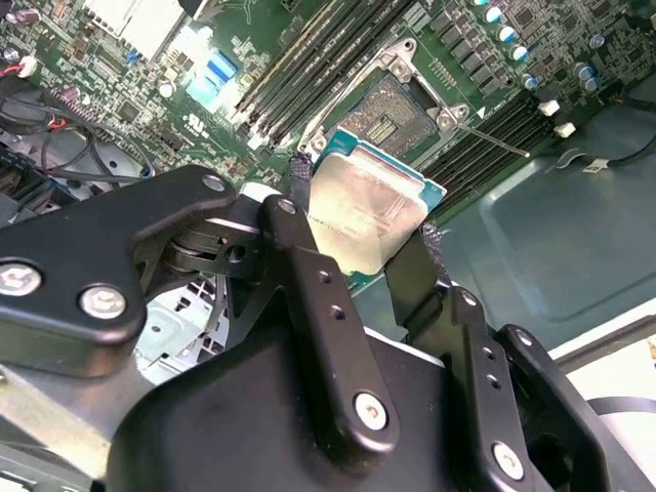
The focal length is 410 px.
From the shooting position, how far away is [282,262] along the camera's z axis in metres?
0.091

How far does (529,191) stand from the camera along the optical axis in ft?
0.909

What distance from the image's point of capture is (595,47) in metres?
0.243

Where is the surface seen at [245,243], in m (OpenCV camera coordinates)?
(-0.021, 0.000, 0.105)

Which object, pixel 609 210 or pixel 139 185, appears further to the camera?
pixel 609 210

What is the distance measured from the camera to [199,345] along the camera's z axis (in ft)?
1.055

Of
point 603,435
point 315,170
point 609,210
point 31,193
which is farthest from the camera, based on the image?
point 31,193

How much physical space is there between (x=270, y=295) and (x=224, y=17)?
0.216 m

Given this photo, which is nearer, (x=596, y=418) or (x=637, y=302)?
(x=596, y=418)

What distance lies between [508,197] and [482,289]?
0.081 m

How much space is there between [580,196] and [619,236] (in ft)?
0.147

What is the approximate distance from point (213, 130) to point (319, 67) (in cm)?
8.5

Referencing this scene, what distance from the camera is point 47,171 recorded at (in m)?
0.278

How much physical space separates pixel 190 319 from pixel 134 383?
22.1cm

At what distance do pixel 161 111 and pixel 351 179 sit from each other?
0.196m

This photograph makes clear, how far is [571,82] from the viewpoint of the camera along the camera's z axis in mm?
254

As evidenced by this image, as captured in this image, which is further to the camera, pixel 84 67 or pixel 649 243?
pixel 84 67

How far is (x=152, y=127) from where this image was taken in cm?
28.2

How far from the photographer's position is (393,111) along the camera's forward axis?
0.267m

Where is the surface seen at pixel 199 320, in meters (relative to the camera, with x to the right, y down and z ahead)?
(-0.086, 0.052, 0.275)

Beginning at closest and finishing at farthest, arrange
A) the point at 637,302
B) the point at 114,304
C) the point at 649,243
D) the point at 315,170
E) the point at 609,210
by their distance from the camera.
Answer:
the point at 114,304 → the point at 315,170 → the point at 637,302 → the point at 649,243 → the point at 609,210

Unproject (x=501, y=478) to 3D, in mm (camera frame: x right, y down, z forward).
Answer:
(28, 37, 64)

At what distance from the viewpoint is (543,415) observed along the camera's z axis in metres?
0.096
